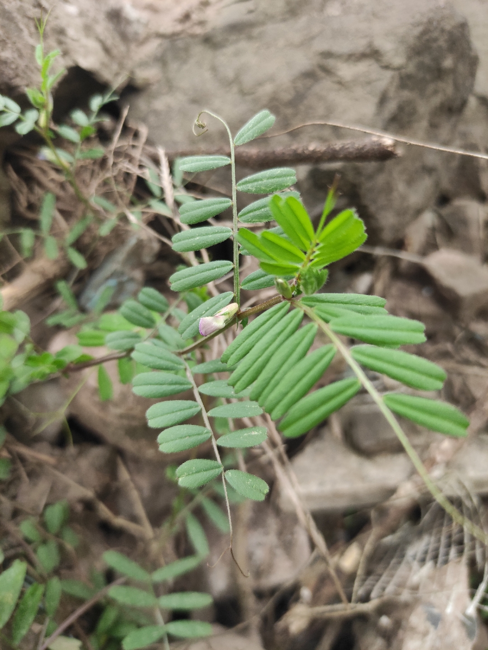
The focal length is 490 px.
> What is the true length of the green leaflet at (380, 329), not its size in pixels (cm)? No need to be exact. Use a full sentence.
At its longest, the green leaflet at (380, 329) measures roughly 2 cm.
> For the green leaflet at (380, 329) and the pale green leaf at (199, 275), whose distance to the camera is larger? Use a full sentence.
Checking the green leaflet at (380, 329) against the pale green leaf at (199, 275), the farther from the camera turns out to be the pale green leaf.
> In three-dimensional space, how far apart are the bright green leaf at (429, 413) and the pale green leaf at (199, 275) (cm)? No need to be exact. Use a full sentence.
The distance separating the bright green leaf at (429, 413) and the pale green leaf at (199, 275) is roughly 7 cm.
